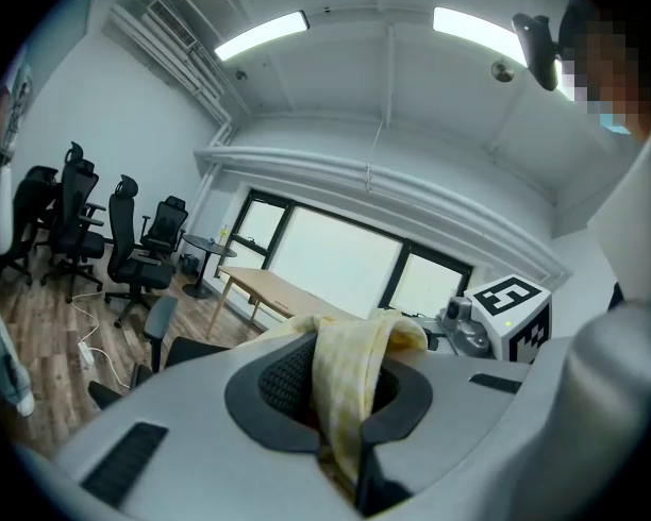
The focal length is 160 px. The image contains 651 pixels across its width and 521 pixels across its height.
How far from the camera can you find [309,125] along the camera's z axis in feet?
7.129

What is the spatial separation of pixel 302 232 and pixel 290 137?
1613 millimetres

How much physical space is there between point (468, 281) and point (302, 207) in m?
2.636

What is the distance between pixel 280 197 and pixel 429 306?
2.821 metres

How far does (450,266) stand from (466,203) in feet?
3.396

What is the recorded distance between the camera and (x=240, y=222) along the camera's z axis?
2.748 meters

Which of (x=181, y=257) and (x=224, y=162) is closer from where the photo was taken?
(x=224, y=162)

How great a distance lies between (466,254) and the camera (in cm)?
160.3

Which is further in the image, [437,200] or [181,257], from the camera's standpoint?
[181,257]

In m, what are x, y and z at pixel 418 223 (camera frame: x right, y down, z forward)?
(1.116, -0.436, 1.750)

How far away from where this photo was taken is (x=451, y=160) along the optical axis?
5.303ft

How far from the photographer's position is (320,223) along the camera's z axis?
240.5 cm

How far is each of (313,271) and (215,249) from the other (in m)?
1.446

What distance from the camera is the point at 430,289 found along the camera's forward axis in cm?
191.6

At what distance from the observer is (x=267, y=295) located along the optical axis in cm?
122.9

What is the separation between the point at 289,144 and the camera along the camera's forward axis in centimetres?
220.0

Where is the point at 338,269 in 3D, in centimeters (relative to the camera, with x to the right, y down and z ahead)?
(18.7, 12.8, 225.7)

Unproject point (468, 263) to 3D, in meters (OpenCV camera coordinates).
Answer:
(1.877, 0.047, 1.713)

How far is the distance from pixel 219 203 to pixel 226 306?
1873 mm

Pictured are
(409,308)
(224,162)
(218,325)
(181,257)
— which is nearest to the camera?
(218,325)

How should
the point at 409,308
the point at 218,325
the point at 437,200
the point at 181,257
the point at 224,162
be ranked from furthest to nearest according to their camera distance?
the point at 181,257 → the point at 224,162 → the point at 409,308 → the point at 218,325 → the point at 437,200

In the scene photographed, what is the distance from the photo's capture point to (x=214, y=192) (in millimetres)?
2663

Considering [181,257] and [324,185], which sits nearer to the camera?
[324,185]
